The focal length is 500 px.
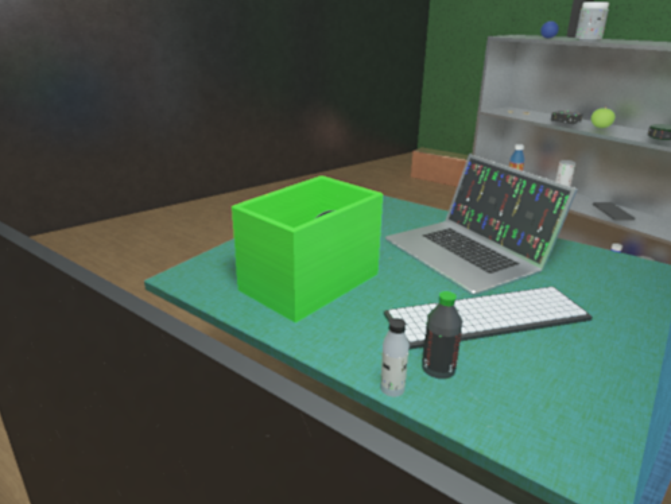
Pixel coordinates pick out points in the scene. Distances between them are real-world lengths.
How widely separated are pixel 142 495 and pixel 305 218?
77.1cm

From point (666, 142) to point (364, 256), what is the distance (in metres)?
1.094

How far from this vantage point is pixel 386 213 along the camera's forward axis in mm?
1670

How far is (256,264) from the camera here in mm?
1124

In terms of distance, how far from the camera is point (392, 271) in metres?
1.316

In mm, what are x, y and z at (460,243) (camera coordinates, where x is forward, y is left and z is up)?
(1446, -355, 26)

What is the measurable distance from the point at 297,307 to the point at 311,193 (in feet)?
1.125

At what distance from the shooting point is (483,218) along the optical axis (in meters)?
1.473

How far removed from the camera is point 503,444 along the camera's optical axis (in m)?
0.822

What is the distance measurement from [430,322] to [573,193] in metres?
0.604

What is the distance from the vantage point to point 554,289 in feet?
4.007

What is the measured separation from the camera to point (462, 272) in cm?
129.3

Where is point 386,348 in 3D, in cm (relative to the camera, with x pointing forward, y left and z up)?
(87.2, -8.6, -16.5)

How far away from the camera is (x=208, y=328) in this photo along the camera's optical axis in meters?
2.123

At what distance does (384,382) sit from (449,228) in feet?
2.461

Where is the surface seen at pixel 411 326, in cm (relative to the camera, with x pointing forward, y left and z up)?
(106.9, -15.9, -15.6)

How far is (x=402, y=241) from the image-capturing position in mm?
1449

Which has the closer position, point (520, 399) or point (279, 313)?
point (520, 399)

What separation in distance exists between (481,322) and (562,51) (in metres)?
1.321
